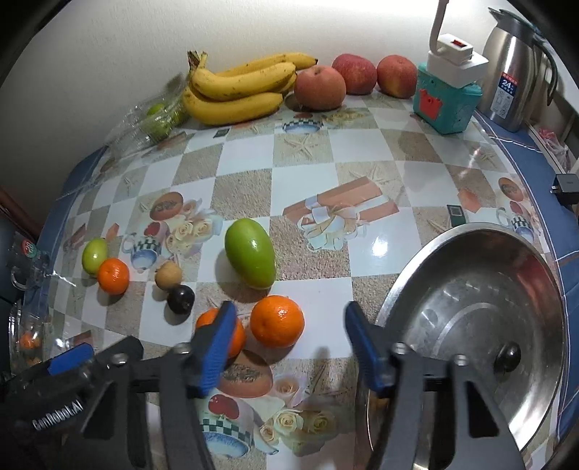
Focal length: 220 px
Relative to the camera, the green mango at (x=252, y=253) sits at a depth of 16 cm.
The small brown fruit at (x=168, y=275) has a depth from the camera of 17 cm.
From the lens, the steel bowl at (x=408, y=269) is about 13 cm away.
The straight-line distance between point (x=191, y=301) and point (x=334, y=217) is 14 cm.
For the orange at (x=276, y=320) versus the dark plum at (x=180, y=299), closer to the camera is the orange.
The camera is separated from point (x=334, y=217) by 19 cm.
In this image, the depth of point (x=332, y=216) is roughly 19 cm.
